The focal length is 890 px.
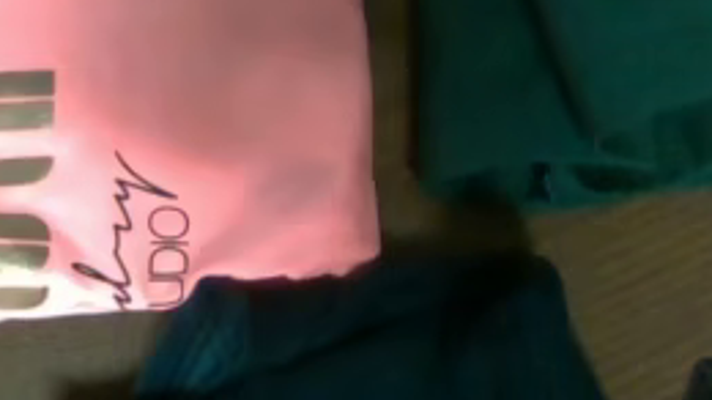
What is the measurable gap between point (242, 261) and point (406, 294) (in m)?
0.05

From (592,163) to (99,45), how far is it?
0.15 metres

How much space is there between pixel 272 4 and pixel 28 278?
0.11m

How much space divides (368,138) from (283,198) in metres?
0.03

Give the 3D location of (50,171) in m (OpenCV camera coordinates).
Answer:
(-0.090, -0.008, 0.253)

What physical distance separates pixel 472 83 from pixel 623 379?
10.0 centimetres

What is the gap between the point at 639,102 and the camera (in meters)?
0.24

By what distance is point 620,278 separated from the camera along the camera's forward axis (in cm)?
29.2

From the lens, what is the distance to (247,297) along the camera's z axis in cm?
25.6

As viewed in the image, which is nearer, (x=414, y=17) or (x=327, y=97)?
(x=327, y=97)

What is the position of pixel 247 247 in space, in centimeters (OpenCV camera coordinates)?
(-3.2, 1.4, 25.7)

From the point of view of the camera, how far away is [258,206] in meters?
0.26

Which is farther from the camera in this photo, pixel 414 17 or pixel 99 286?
pixel 414 17

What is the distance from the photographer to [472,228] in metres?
0.29

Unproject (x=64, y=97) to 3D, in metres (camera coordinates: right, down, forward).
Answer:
(-0.088, -0.031, 0.258)

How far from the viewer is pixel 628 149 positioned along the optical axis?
257 mm

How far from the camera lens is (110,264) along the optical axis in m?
0.25

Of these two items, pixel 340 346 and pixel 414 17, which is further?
pixel 414 17

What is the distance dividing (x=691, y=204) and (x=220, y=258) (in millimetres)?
151

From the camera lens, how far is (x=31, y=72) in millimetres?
258

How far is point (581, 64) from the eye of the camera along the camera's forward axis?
24.8cm
